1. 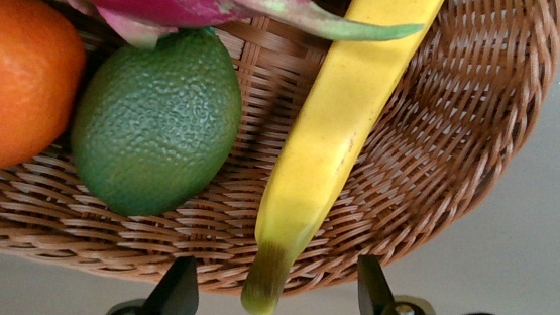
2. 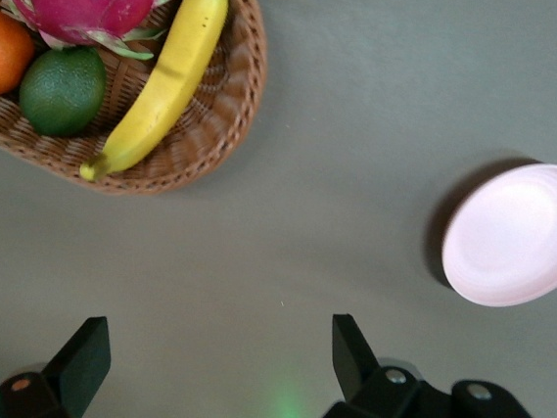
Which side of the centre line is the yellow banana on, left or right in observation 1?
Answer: right
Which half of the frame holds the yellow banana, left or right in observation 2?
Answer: left
